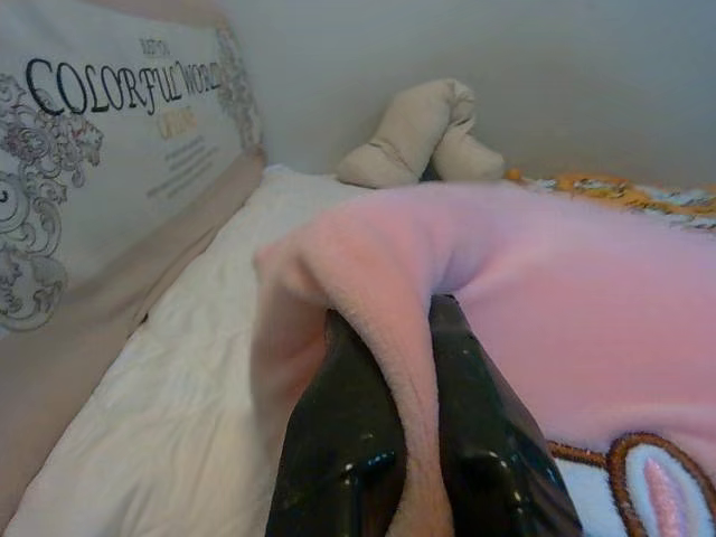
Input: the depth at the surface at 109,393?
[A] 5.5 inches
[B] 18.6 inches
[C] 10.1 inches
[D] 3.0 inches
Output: B
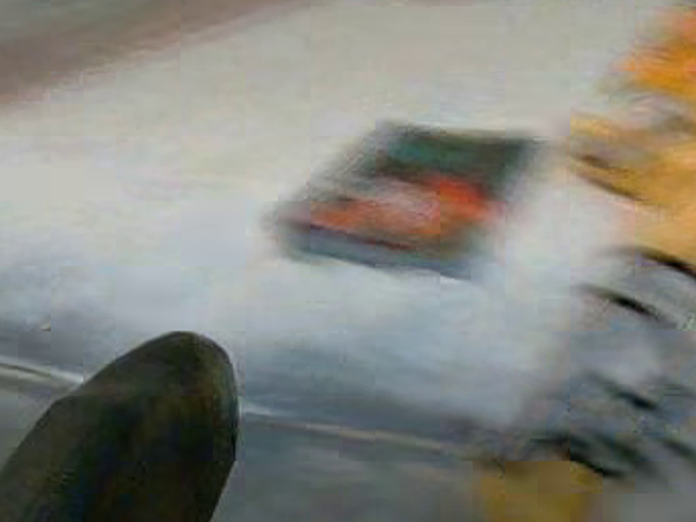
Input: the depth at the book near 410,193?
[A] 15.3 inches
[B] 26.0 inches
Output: B
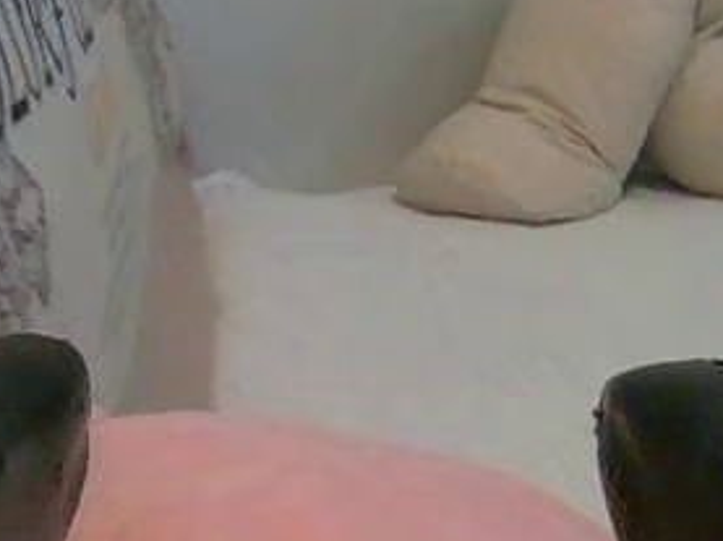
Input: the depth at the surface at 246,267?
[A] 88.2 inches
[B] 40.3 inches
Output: B
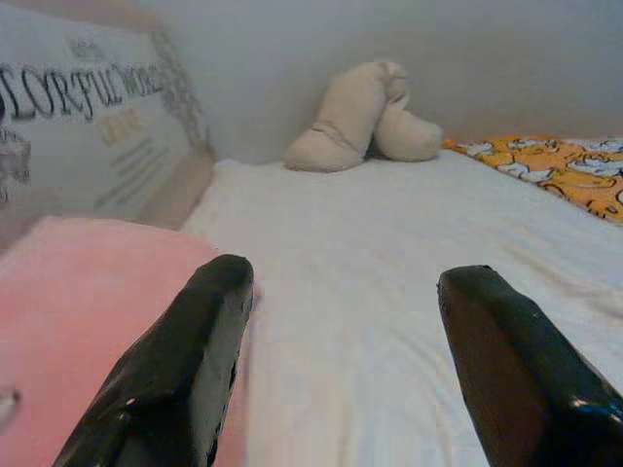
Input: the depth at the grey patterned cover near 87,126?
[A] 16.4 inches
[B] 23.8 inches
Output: B
